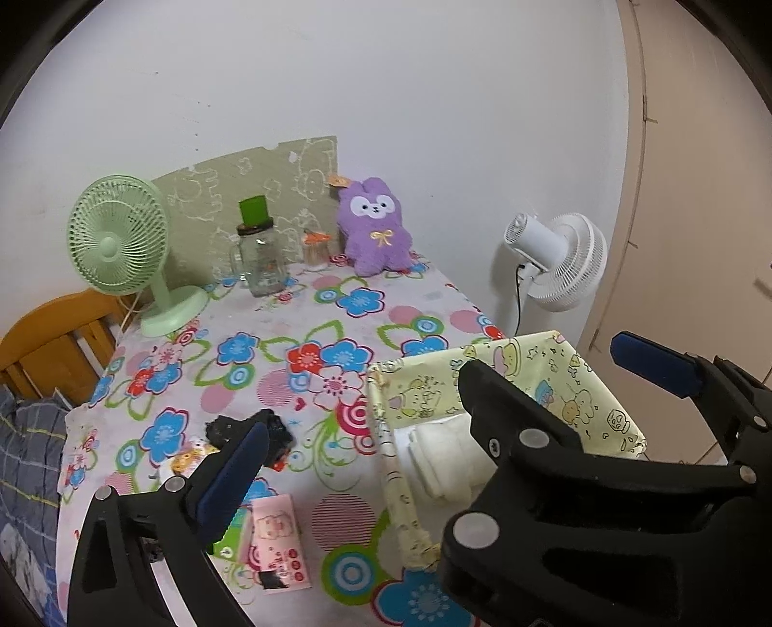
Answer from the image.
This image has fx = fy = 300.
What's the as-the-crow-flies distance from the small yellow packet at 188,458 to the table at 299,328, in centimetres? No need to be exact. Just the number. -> 27
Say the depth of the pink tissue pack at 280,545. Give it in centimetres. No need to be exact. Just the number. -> 19
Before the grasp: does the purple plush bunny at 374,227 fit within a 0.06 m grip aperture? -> No.
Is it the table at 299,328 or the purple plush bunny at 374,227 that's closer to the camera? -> table
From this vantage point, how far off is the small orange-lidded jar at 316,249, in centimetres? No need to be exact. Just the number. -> 58
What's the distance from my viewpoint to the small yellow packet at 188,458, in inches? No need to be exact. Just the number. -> 9
